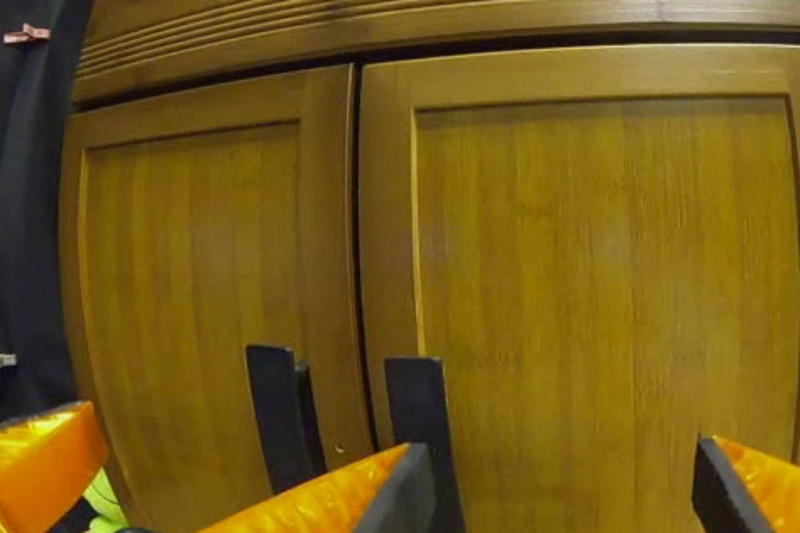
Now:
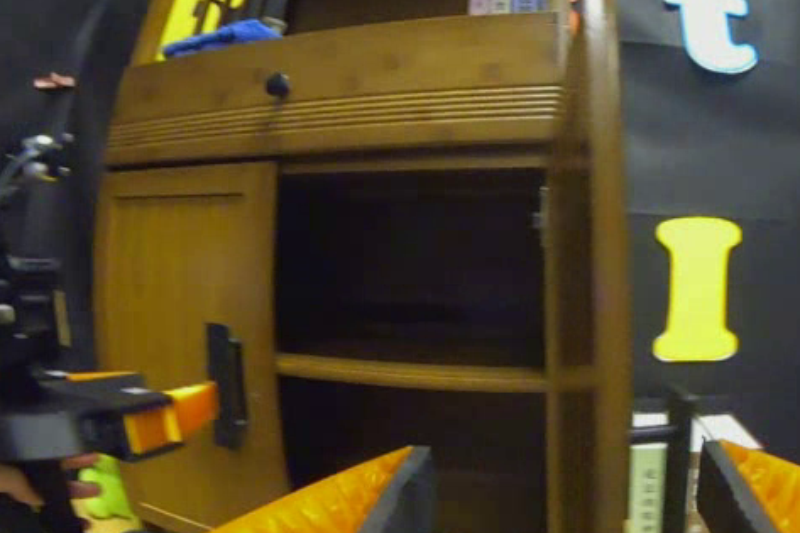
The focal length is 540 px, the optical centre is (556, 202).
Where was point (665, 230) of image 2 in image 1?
hidden
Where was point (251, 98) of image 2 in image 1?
out of view
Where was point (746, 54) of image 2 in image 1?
out of view
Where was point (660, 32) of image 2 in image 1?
out of view
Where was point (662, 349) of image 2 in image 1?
hidden
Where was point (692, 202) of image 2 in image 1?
out of view
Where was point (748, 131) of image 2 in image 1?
out of view
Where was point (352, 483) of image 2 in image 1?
on the gripper
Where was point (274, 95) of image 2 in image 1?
out of view
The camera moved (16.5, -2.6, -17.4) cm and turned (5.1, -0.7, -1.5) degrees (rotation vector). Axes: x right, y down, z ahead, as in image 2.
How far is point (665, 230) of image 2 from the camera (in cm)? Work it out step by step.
Match in image 1: hidden, so can't triangulate
Depth ≈ 101.8 cm
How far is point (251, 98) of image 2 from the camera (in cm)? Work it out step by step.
Match in image 1: out of view, so can't triangulate
Depth ≈ 50.1 cm
